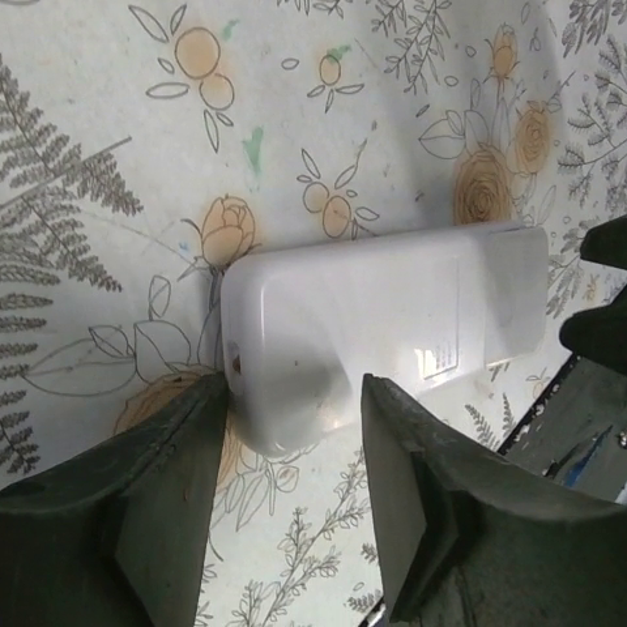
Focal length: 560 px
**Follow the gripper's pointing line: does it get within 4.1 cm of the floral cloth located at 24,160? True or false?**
false

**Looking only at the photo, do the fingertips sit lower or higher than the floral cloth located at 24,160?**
lower

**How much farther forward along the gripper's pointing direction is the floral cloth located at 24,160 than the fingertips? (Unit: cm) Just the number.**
2

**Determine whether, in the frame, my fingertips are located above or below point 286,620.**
above

